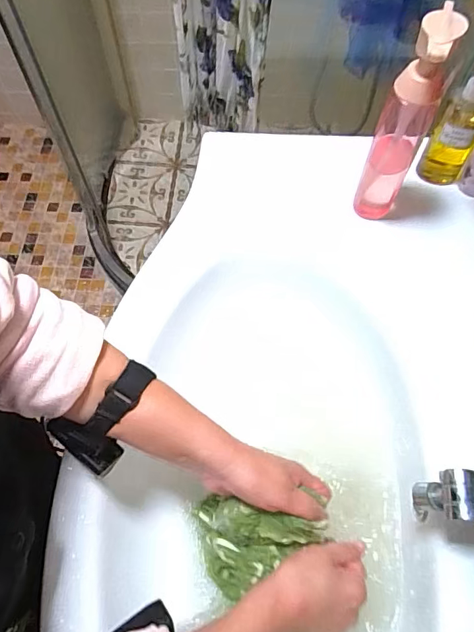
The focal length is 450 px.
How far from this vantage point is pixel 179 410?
38.2cm

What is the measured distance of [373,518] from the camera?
1.761 ft

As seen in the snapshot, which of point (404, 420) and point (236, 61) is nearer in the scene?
point (404, 420)

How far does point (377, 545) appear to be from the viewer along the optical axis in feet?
1.72

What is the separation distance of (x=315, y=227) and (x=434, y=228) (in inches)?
6.55

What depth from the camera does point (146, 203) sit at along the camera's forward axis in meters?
1.80

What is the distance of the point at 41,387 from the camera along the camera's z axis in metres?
0.34

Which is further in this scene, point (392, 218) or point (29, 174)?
point (29, 174)

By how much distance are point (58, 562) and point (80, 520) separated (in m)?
0.04

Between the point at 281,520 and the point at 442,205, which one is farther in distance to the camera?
the point at 442,205

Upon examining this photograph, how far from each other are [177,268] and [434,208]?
1.191 feet

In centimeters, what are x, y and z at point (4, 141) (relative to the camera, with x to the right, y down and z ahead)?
(-109.3, -81.9, 206.3)

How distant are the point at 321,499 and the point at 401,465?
0.607ft

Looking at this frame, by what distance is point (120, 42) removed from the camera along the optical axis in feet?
5.90

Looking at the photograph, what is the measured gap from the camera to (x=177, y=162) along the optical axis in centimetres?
197.0

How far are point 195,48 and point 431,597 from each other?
2.357 feet

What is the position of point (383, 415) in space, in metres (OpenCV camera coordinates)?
(0.185, 0.127, 0.588)

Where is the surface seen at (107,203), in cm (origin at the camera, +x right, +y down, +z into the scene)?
(-52.2, -45.2, 178.2)

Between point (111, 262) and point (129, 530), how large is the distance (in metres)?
1.28

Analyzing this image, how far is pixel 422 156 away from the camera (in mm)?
655

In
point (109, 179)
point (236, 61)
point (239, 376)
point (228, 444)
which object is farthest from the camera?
point (109, 179)

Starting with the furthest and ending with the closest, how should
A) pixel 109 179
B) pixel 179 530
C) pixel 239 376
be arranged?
pixel 109 179 → pixel 239 376 → pixel 179 530

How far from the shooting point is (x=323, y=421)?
1.920 feet
